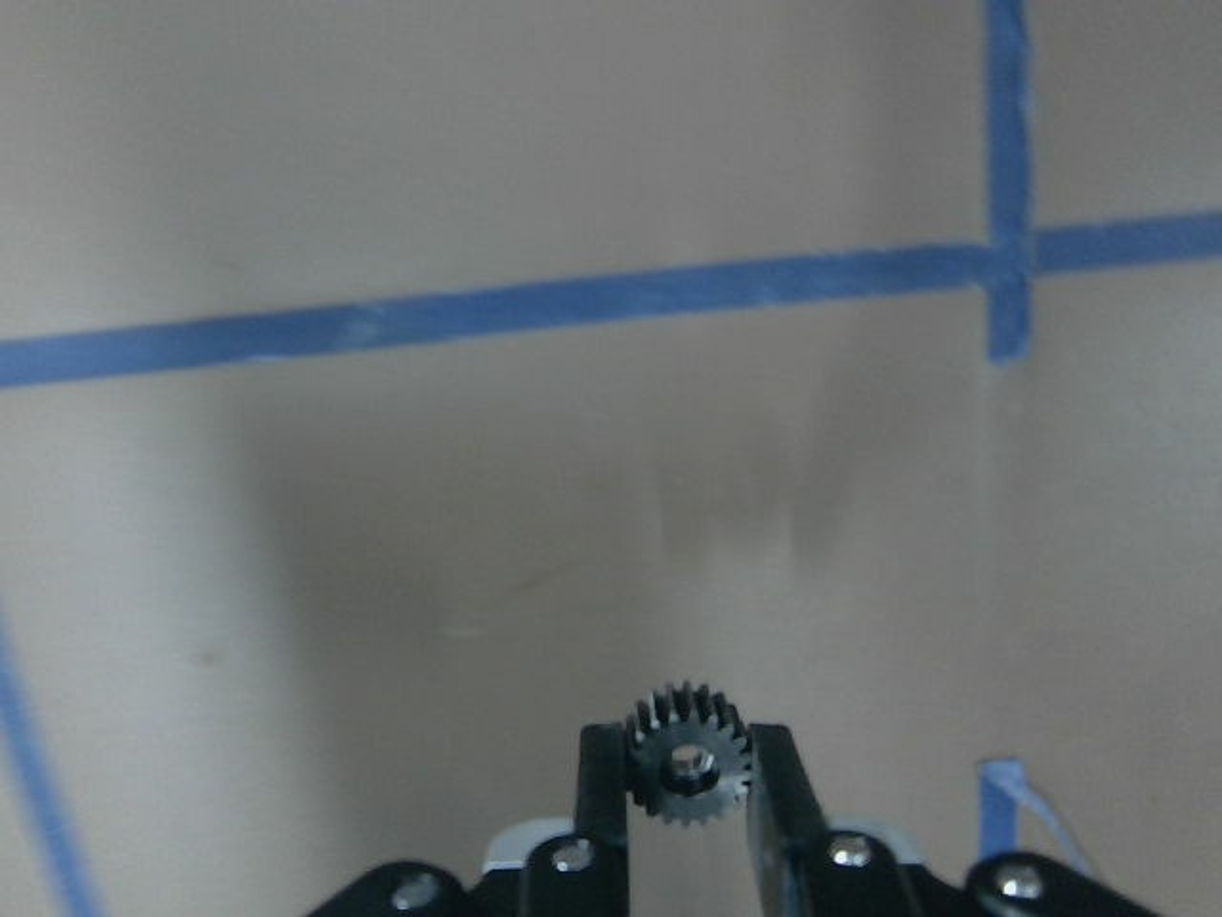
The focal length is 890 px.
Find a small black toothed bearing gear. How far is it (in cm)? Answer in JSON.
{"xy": [690, 744], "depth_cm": 14.7}
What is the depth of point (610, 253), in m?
0.19
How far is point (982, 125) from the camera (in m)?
0.18
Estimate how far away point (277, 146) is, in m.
0.18
